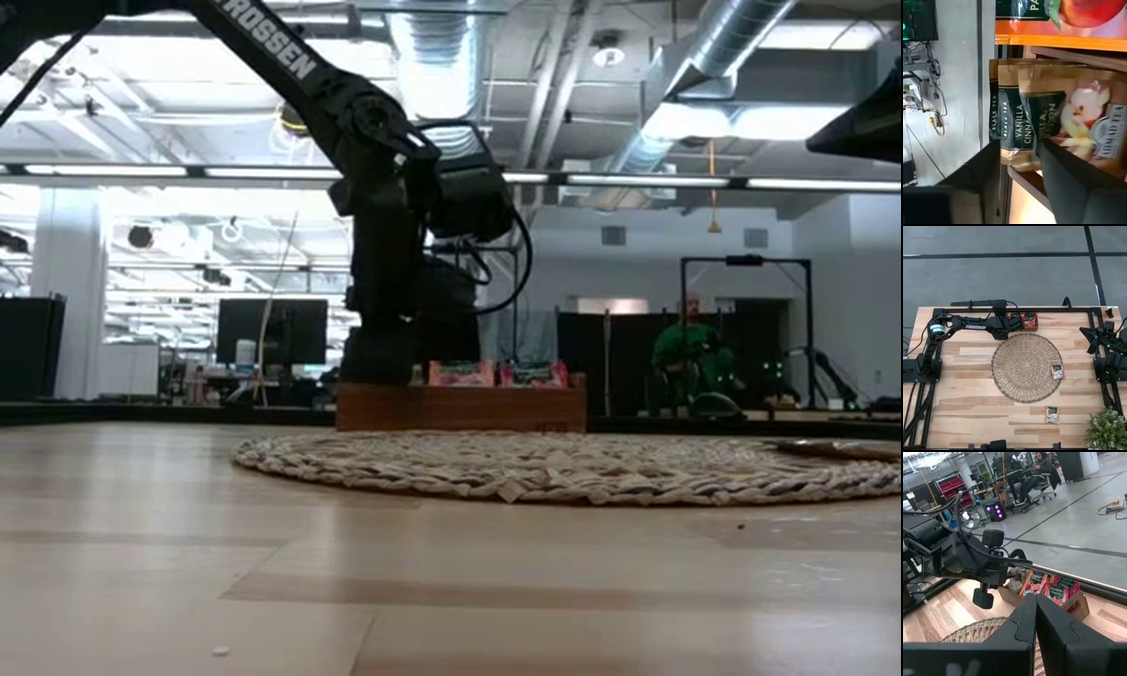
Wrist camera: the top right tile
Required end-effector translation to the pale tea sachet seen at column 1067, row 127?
1.0 in right; 0.4 in up; 0.2 in forward
